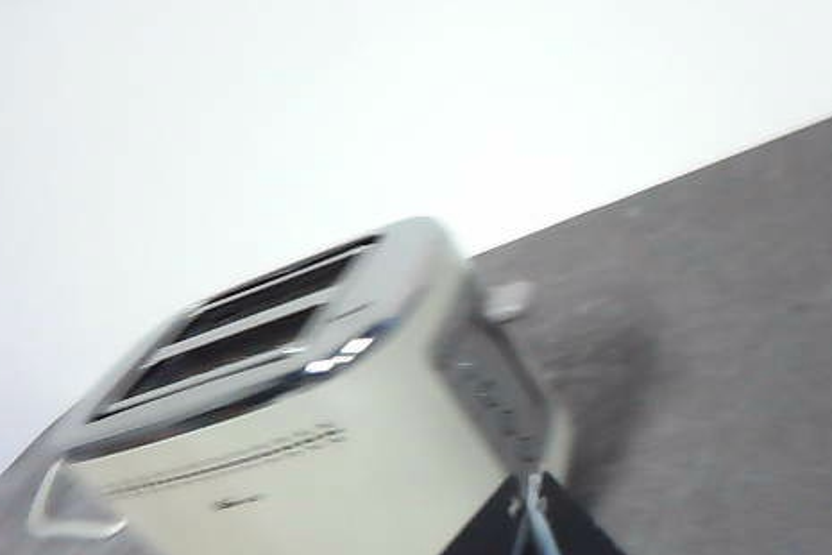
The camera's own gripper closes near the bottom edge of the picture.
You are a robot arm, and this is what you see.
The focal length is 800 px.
In the pointing direction, the distance still to close between the jaws and the toaster is 23.5 cm.
Centering the tool tip on the toaster calls for a sideways translation of 10.7 cm left.
